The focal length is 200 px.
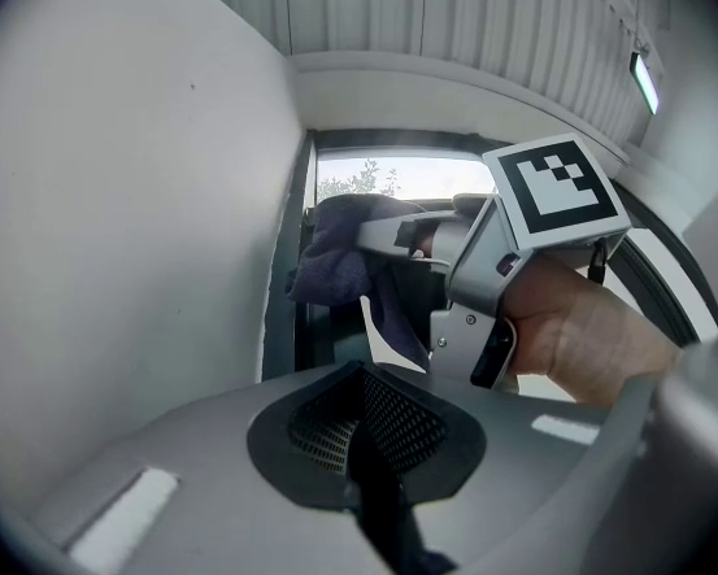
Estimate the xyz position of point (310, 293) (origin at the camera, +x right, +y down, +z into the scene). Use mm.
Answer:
(-39, 6, 158)

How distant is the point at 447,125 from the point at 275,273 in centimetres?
123.5

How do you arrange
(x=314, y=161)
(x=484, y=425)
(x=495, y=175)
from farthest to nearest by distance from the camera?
(x=314, y=161)
(x=495, y=175)
(x=484, y=425)

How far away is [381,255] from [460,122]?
126.2 cm

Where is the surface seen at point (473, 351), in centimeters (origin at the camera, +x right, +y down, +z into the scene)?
(6.2, 3.5, 9.6)

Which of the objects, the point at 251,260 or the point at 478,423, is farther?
the point at 251,260

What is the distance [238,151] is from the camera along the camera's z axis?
0.140 metres

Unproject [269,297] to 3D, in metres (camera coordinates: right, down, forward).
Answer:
(-0.094, 0.012, 0.195)

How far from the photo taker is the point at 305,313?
19.2cm

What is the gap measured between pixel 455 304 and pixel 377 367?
56 millimetres

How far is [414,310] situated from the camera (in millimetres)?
163

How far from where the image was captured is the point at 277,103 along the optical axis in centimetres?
26.6

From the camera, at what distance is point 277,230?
26.1cm

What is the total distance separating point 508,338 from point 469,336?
2.2 cm

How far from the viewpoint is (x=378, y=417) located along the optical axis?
3.69 inches

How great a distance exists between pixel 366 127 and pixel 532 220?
109.2 cm

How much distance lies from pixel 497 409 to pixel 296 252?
236mm

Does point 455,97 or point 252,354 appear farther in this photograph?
point 455,97

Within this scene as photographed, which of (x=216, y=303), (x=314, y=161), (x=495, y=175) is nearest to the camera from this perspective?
(x=495, y=175)

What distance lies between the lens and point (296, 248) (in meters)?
0.239

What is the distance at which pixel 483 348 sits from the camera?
93 millimetres

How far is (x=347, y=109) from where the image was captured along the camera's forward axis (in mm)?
734

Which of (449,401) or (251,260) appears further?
(251,260)
